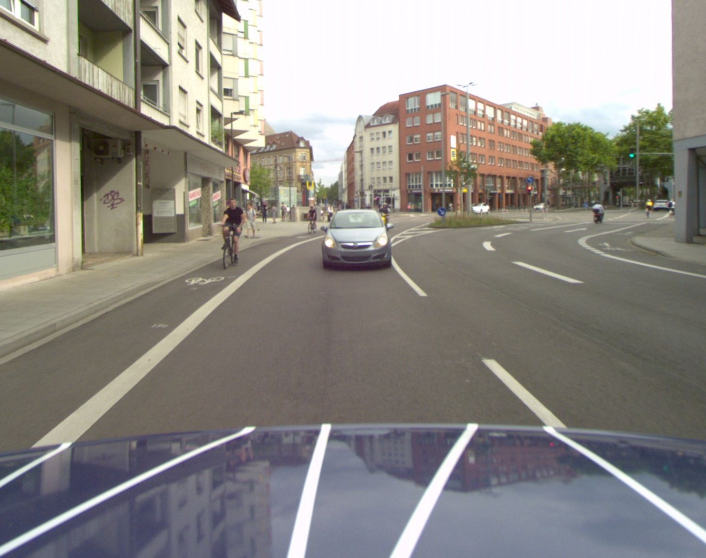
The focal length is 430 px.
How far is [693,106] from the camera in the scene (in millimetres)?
14974

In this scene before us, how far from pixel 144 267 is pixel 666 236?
20124 millimetres

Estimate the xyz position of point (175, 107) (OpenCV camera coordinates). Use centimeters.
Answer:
(-691, -656, 1543)

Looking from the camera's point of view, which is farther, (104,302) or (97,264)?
(97,264)

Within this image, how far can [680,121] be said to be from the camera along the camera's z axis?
1556 cm

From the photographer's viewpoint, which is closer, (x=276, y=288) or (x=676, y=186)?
(x=276, y=288)

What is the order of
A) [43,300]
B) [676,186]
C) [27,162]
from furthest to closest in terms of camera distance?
[676,186], [27,162], [43,300]

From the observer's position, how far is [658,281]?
930cm

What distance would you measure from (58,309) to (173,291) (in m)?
2.29

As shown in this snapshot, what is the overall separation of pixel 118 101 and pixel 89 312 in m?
7.10

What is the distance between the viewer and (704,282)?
370 inches

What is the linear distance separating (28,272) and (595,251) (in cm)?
1580

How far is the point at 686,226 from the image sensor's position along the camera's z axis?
52.7ft

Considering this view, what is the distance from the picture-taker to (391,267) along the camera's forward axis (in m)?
10.8

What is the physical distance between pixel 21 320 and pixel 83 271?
14.2 feet

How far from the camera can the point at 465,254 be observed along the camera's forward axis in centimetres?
1374

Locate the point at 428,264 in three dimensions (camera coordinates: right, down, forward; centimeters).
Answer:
(187, -44, 1137)

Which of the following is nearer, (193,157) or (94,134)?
(94,134)

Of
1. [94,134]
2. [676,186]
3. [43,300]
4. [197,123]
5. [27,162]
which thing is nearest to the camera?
[43,300]

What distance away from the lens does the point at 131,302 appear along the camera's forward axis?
7730 mm

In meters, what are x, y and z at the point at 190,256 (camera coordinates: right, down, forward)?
(-5.48, -0.79, 14.22)

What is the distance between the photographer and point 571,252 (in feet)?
47.8

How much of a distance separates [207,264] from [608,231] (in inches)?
838
